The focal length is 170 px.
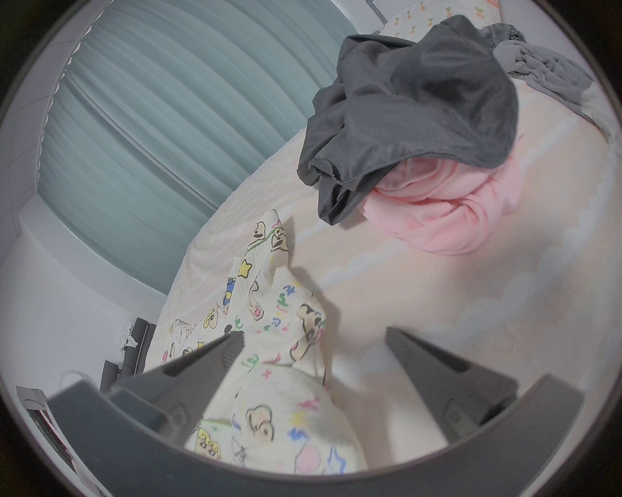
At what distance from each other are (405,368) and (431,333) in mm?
25

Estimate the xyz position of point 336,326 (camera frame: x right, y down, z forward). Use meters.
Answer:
(0.019, 0.058, 0.117)

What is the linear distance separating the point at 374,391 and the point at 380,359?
0.019m

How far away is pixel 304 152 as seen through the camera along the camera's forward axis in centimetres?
19.9

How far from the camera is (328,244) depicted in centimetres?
17.2

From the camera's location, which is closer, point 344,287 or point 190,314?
point 344,287

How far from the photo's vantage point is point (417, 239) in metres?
0.100

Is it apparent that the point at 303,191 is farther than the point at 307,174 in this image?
Yes

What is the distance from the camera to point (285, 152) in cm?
62.5

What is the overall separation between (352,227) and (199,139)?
132.3 centimetres

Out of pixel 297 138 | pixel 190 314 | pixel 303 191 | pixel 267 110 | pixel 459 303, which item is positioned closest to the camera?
pixel 459 303

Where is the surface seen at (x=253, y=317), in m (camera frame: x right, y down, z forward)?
(-0.061, 0.073, 0.165)

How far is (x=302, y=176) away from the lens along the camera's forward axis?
23.5 centimetres

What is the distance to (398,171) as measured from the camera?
3.83 inches

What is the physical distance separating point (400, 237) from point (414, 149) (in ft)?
0.214

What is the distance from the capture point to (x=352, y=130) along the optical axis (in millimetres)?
79

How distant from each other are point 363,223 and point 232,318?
19.4 cm

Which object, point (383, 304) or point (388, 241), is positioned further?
point (388, 241)

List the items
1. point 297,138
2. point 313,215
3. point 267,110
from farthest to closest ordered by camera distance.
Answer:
point 267,110, point 297,138, point 313,215

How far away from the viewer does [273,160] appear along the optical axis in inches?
27.54

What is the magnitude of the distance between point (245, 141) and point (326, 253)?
1208 millimetres

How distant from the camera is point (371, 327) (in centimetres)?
10.0

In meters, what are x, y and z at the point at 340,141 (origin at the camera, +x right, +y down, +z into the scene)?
(0.022, -0.080, 0.110)
